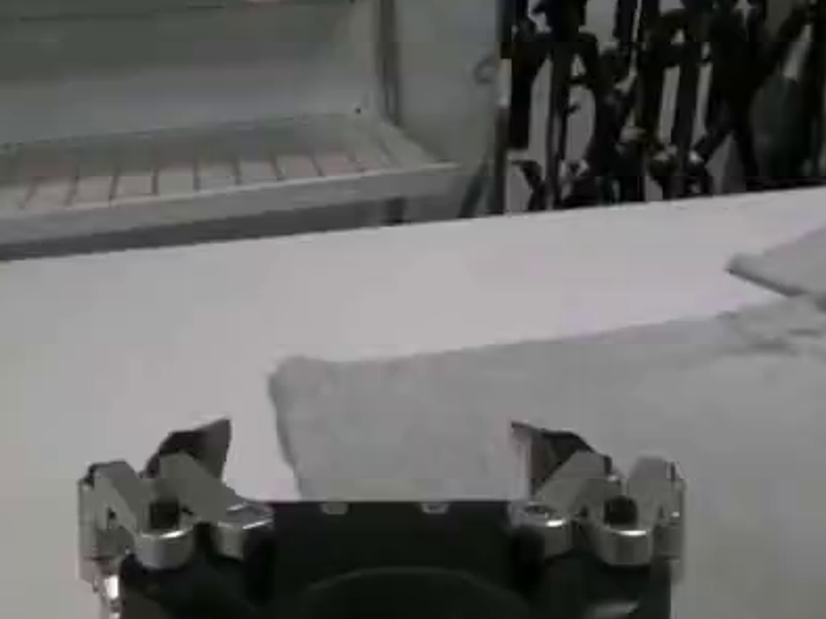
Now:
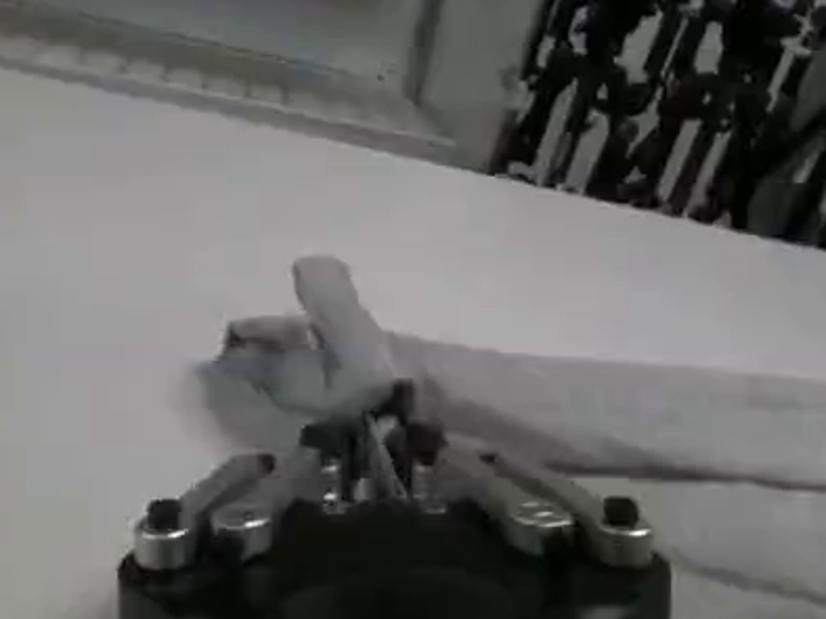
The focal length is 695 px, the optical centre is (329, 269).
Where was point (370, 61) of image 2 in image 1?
[342, 98]
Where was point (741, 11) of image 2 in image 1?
out of view
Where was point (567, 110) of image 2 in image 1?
[547, 87]
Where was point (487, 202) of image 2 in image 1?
[517, 253]
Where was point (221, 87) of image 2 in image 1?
[210, 176]
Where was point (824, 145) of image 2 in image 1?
[810, 36]
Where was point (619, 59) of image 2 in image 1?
[585, 28]
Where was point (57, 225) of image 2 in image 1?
[133, 457]
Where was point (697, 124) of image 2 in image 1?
[677, 70]
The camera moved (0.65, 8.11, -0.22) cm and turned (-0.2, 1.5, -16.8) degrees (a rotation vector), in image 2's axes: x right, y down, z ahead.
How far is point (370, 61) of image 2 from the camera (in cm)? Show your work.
In image 1: (342, 98)
Lens distortion: small
Without the rotation = (342, 98) rotated by (0.2, -1.5, 16.8) degrees = (373, 104)
Shift in y = 104 - 61 = 43 px
Pixels from centre = 104 - 269 = -165 px
Depth = (focal length * move down - pixels from centre * move ahead) / shift = (695 * 8.11 - (-165) * (-0.22)) / 43 = (5636.45 - 36.3) / 43 = 5600.15 / 43 = 130.2 cm
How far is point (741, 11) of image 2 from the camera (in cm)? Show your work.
In image 1: out of view, so can't triangulate
Depth by eye ≈ 117.3 cm
